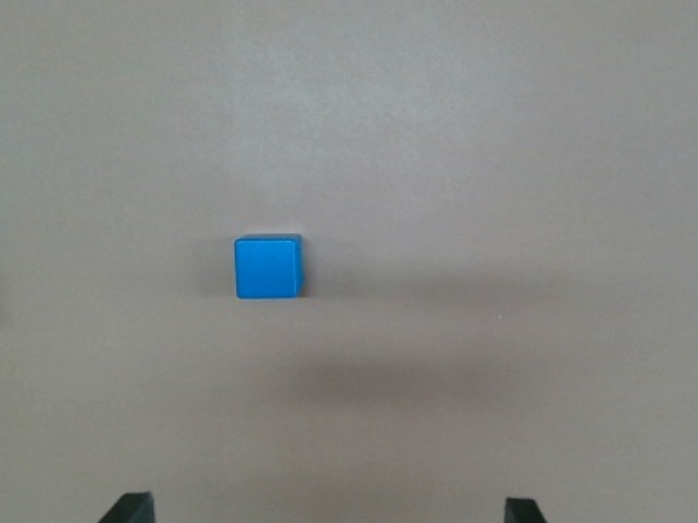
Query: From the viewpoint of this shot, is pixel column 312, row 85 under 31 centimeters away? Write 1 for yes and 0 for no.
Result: 0
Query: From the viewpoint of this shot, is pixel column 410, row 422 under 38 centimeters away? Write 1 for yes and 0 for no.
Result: 0
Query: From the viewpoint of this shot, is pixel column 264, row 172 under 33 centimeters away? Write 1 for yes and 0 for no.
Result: 0
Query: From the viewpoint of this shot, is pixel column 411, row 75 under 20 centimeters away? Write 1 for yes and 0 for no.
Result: 0
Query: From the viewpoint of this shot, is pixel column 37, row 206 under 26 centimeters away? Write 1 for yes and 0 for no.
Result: 0
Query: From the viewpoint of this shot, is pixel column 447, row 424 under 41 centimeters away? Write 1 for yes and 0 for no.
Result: 0
